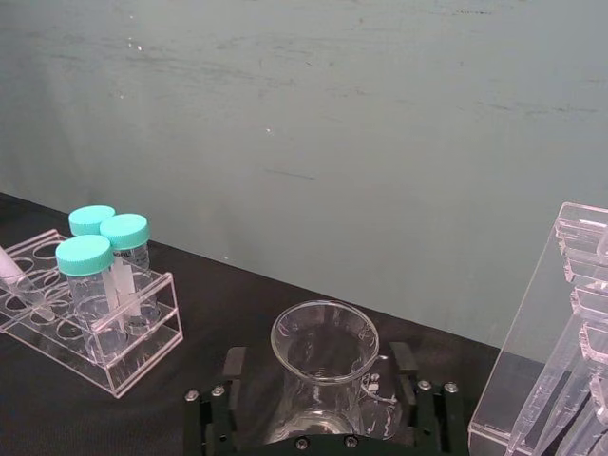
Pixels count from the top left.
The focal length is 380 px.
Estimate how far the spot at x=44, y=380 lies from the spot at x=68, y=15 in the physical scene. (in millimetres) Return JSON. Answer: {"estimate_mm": 878}
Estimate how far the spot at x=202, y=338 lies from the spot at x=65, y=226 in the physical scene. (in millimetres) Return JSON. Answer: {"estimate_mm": 312}
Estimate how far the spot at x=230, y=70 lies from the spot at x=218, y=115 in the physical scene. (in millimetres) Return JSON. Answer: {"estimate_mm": 99}
